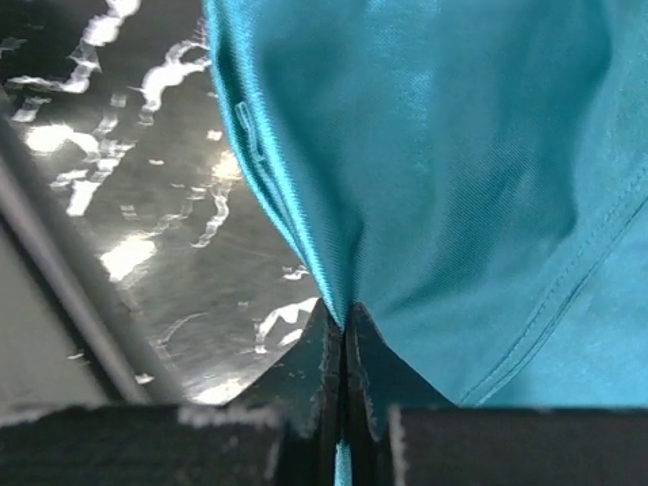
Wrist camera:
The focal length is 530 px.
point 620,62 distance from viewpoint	14.9 cm.
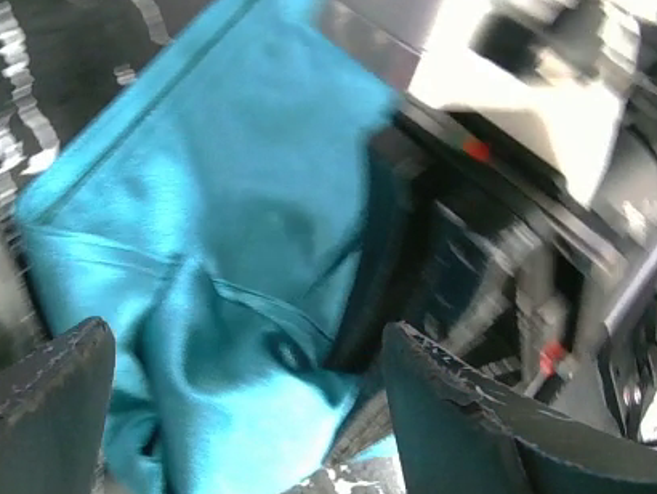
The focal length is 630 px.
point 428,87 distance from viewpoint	12.6 cm.
